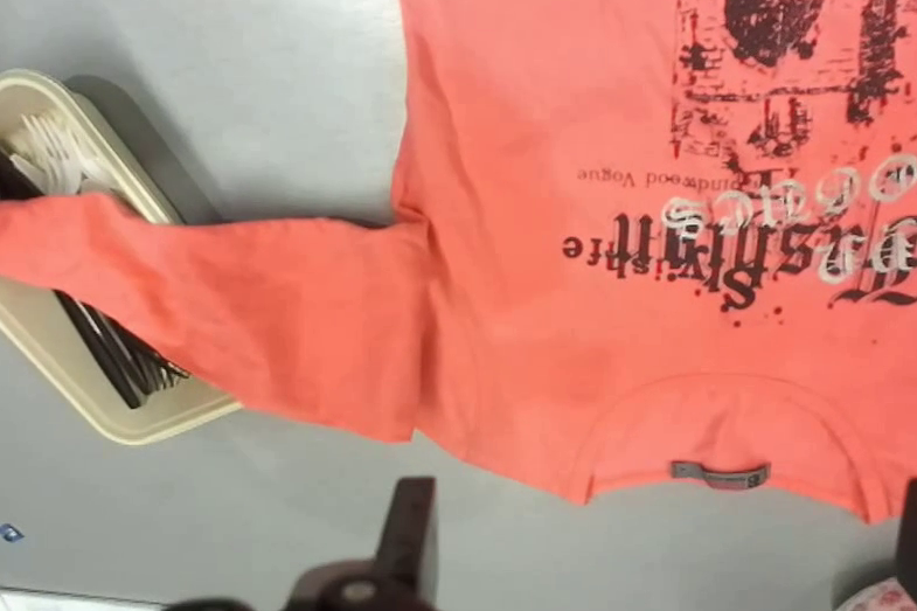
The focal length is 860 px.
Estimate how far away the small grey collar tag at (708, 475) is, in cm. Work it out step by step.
True size: about 6.4 cm
Edge pixels: (670, 474), (767, 477)
Size in pixels = sqrt((767 - 670)^2 + (477 - 474)^2) = 97 px
Depth = focal length * true size / size in pixels = 860 * 6.4 / 97 = 56.7 cm
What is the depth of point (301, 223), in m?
0.498
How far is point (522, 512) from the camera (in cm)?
64.7
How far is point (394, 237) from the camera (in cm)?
50.3
